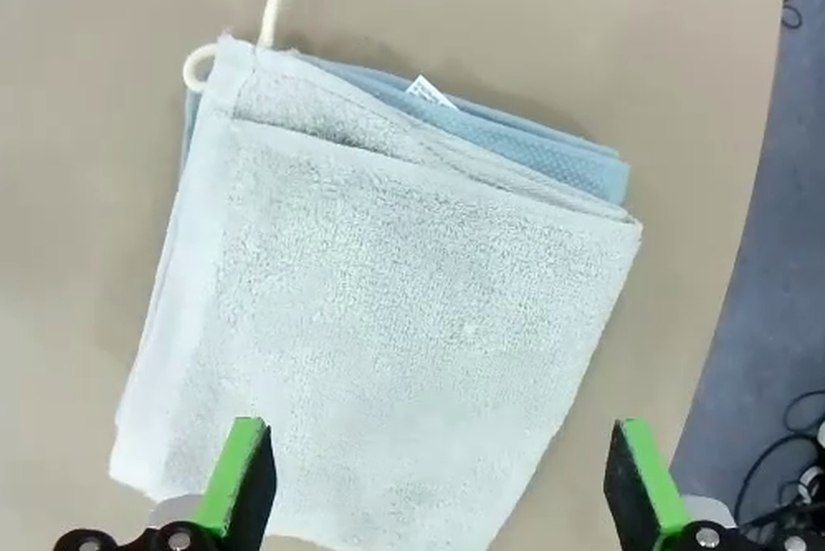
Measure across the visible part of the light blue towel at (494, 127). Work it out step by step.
Physical size ≈ 12.9 cm
Edges: (326, 59), (625, 181)
Size in pixels = √((625 - 326)² + (181 - 59)²) = 323 px
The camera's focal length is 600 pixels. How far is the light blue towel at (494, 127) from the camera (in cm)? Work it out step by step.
Depth = focal length · physical size / size in pixels = 600 · 12.9 / 323 = 24.0 cm
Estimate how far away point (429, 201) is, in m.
0.21
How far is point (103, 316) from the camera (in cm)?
25.9
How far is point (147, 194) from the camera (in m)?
0.25
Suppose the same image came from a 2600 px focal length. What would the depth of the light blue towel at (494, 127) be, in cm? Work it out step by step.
Depth = focal length · physical size / size in pixels = 2600 · 12.9 / 323 = 103.8 cm
